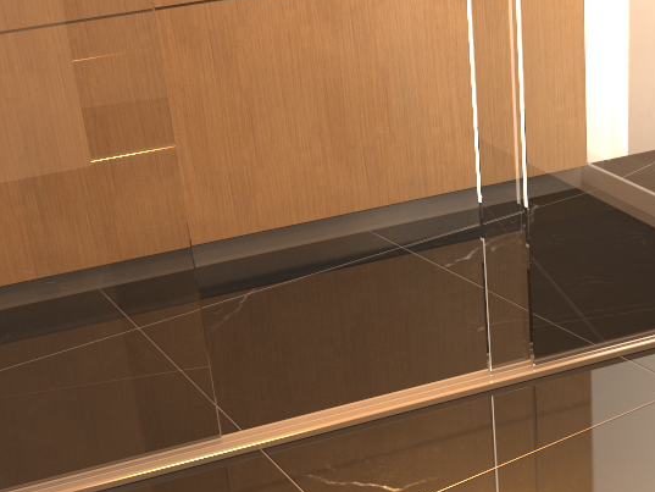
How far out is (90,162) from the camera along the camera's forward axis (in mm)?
2378

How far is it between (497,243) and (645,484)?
2.30ft

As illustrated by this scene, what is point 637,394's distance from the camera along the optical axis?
2.75 meters

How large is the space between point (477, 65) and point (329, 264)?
4.40 ft

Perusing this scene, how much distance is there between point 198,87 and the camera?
3.64m

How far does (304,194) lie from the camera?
3878mm

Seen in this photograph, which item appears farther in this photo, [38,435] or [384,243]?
[384,243]

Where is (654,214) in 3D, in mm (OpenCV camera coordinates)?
(858, -83, 2855)

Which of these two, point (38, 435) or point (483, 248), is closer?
point (38, 435)

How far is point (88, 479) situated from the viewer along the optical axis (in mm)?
2607

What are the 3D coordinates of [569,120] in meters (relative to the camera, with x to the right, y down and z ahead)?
(0.60, -0.31, 2.69)

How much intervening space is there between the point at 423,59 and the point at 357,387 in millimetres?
1420

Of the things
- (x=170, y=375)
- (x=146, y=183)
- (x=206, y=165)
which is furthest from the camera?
(x=206, y=165)

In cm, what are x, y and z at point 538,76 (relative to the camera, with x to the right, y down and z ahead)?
(51, -41, 262)

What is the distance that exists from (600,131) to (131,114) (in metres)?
1.17

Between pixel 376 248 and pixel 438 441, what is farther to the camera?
pixel 376 248

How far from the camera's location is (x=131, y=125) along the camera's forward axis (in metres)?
2.38

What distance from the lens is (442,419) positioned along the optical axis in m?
2.74

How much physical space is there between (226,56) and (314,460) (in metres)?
1.57

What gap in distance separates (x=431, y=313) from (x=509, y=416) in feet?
2.19

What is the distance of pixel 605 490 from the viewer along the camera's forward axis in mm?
2388

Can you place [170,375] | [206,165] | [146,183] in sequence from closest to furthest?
[146,183] < [170,375] < [206,165]

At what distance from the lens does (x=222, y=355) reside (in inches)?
126
